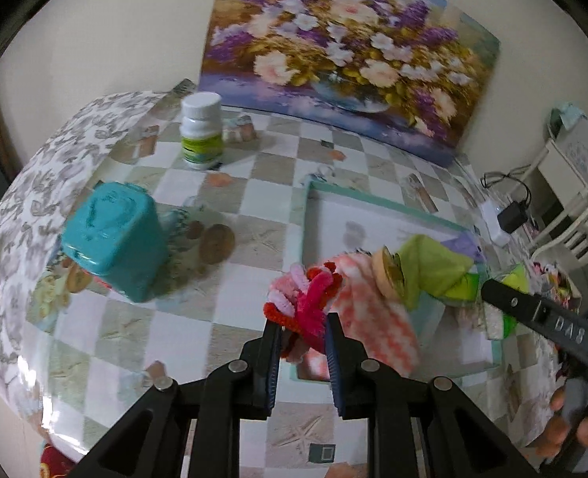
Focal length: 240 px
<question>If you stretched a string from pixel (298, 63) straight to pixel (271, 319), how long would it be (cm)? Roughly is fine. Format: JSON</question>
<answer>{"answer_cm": 47}</answer>
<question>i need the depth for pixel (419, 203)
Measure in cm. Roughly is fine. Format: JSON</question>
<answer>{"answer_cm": 38}</answer>
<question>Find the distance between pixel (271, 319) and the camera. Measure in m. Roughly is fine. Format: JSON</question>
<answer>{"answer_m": 0.10}</answer>
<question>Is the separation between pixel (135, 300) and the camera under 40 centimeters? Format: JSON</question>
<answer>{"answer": true}</answer>
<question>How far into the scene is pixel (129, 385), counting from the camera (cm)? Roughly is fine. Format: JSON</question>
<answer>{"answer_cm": 15}</answer>
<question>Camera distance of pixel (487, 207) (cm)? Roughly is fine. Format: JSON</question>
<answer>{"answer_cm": 44}</answer>
